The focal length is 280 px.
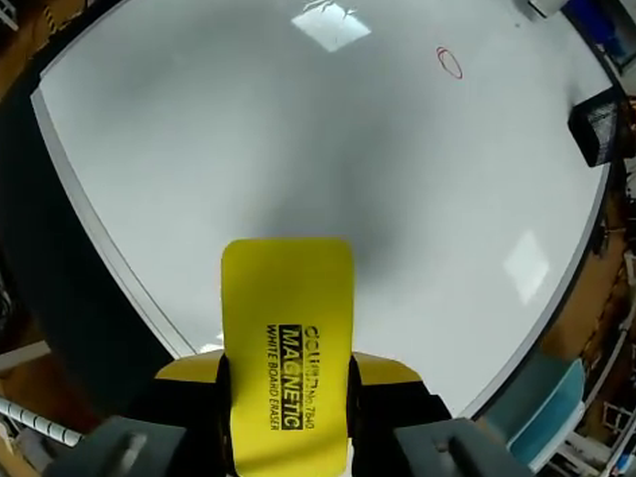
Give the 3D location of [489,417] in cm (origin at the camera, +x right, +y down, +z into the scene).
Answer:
(18.4, 18.3, 21.2)

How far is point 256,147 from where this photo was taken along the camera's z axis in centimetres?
19.4

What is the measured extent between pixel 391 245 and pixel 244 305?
13.6cm

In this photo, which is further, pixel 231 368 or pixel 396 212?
pixel 396 212

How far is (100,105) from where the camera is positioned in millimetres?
180

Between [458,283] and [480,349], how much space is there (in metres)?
0.07

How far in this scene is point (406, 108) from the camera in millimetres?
210

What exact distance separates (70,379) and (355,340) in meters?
0.26

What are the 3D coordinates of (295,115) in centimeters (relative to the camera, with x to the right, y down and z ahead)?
(-1.5, -9.2, 19.9)

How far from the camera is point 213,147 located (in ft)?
0.62

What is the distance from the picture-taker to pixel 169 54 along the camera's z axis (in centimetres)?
19.0

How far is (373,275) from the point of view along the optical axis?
7.82 inches

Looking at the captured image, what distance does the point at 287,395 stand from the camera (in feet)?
0.29

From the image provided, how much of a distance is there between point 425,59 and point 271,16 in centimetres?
14.9

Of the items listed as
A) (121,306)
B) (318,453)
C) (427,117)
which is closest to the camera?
(318,453)

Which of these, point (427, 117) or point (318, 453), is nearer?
point (318, 453)

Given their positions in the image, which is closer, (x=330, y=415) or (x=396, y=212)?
(x=330, y=415)

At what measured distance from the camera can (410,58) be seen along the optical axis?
8.44 inches

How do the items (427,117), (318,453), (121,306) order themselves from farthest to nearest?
(427,117) → (121,306) → (318,453)

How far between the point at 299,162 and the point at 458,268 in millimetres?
149

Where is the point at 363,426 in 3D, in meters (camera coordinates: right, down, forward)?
(0.013, 0.051, 0.064)

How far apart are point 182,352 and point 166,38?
0.913ft

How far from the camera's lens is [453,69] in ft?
0.72
